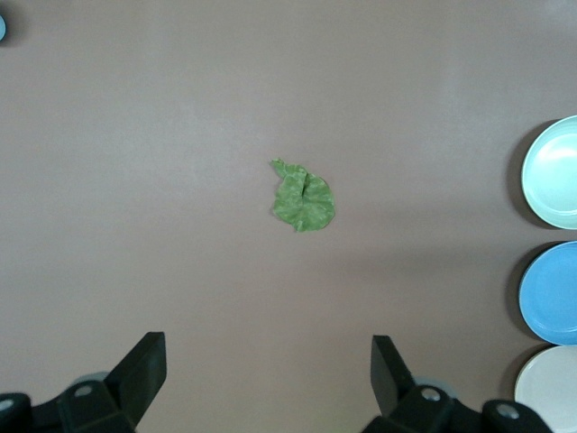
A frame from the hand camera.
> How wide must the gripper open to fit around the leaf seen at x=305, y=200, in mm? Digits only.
99
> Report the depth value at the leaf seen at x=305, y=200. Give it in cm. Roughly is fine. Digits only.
63
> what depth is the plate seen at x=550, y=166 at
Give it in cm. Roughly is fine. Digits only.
62
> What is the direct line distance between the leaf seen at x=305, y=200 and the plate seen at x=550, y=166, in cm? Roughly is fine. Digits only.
44
